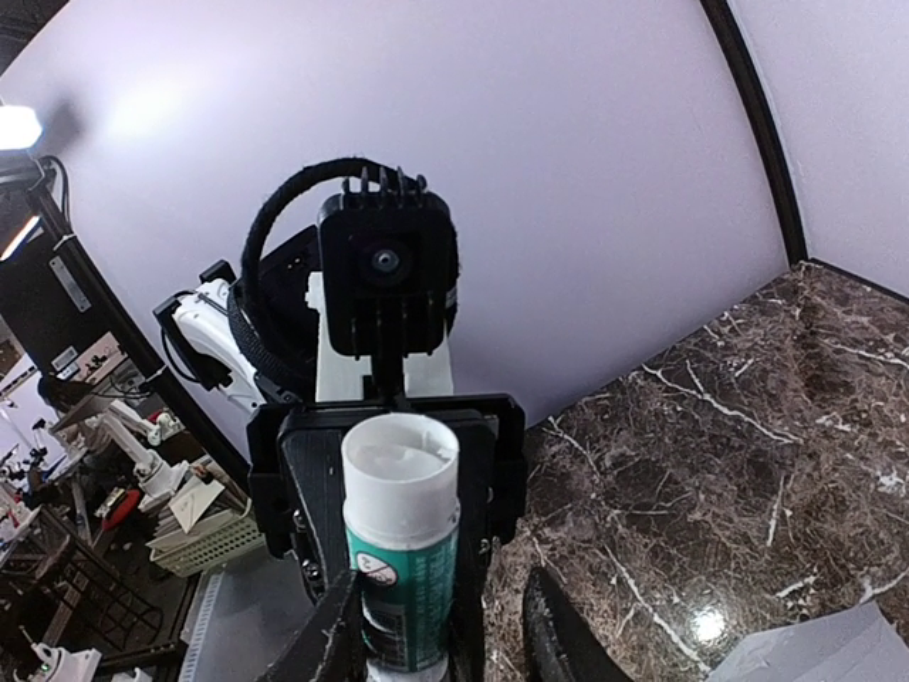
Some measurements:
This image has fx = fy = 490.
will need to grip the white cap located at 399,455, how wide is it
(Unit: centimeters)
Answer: 2.0 cm
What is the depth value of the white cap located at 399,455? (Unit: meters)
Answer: 0.086 m
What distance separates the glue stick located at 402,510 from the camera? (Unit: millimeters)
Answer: 80 mm
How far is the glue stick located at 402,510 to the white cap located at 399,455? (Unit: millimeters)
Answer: 10 mm
